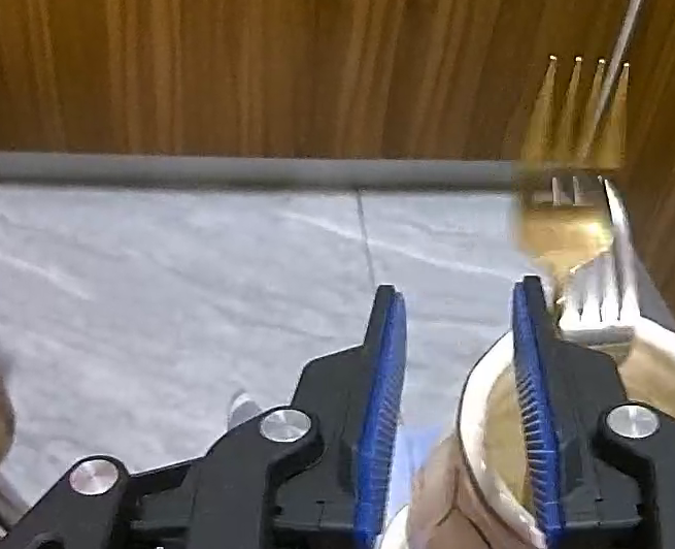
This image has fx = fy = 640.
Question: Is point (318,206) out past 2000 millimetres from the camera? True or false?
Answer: False.

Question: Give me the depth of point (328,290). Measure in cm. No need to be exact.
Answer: 106

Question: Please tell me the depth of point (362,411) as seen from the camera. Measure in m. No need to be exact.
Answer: 0.09

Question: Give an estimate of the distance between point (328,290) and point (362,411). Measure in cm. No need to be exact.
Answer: 97

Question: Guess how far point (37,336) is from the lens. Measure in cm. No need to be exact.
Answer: 93

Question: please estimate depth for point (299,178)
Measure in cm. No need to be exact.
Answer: 117

